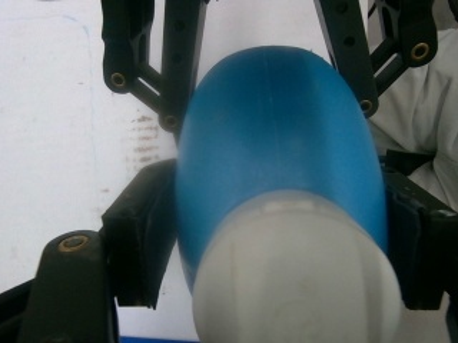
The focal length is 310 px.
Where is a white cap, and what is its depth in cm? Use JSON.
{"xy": [296, 285], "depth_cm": 5.8}
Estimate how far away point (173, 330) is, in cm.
36.5
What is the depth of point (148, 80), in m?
0.090
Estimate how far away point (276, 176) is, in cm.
7.2
